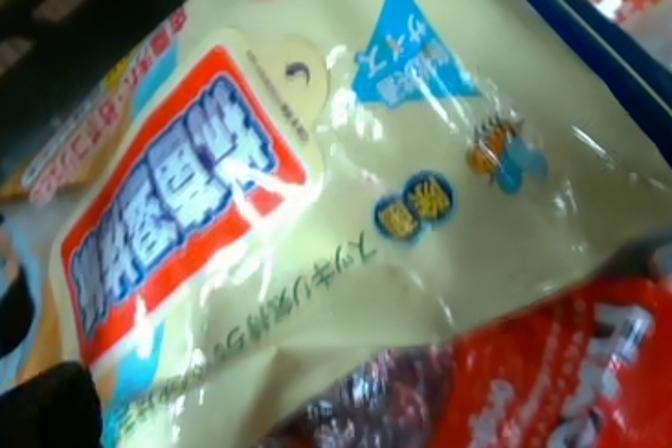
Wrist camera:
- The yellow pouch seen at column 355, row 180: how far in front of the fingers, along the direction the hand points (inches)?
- About 1.8 inches.
